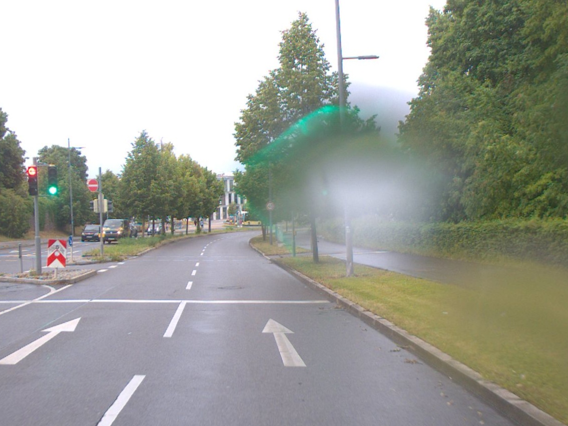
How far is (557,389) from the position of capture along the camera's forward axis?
22.2 ft

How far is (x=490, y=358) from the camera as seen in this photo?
8.48 m

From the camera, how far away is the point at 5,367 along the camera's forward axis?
8293 mm

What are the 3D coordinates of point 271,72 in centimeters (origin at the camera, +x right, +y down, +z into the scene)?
(-49, -511, 3082)

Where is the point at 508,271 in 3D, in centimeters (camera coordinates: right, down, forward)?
(558, 139, 2015)

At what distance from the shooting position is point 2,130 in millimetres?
77049

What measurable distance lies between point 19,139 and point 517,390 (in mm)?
77149

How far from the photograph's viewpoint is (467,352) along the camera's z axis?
8915 mm

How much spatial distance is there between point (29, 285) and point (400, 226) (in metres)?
23.5

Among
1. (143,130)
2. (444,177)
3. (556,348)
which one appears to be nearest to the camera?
(556,348)

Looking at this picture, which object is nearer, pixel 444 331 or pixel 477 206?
pixel 444 331

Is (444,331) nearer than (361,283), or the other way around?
(444,331)

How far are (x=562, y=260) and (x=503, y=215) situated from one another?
483 cm

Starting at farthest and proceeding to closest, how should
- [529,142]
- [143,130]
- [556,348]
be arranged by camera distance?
1. [143,130]
2. [529,142]
3. [556,348]

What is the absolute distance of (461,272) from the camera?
20.3 meters

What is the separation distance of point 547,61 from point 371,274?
15041 mm

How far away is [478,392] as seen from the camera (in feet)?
24.1

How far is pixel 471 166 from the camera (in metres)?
29.1

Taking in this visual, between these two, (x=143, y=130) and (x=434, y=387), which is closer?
(x=434, y=387)

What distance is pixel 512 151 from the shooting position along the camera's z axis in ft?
89.2

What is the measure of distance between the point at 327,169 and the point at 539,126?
7717mm

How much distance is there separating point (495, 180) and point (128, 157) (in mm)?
39046

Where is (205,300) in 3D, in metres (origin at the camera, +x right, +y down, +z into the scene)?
(-1.54, 1.65, 15.82)
